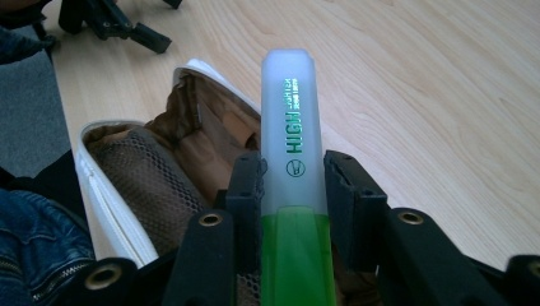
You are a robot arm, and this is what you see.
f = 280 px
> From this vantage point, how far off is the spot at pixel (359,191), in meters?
0.069
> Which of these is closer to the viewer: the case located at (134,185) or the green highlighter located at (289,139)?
green highlighter
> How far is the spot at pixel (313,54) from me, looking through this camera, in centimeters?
32.4
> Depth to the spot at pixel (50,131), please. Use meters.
1.122
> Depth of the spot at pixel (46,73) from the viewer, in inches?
49.9
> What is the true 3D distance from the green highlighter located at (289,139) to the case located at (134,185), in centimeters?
14.2
